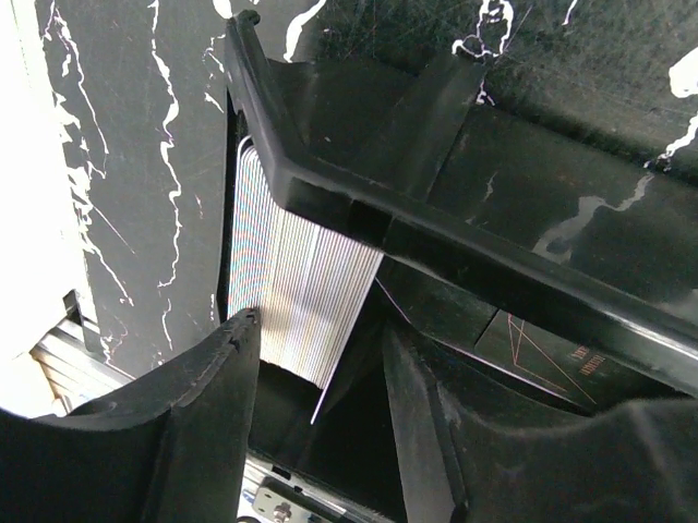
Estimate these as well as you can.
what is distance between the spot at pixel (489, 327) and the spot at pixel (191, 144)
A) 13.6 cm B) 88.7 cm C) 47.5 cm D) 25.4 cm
A
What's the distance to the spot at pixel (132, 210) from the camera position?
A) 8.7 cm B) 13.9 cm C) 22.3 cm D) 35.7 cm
C
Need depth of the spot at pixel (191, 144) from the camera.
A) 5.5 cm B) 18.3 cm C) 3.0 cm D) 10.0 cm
B
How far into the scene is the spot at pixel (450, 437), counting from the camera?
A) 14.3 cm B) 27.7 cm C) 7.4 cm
C
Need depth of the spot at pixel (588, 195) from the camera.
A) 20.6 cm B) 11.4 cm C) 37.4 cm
B
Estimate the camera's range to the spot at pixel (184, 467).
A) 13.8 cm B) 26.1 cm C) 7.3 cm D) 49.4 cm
C
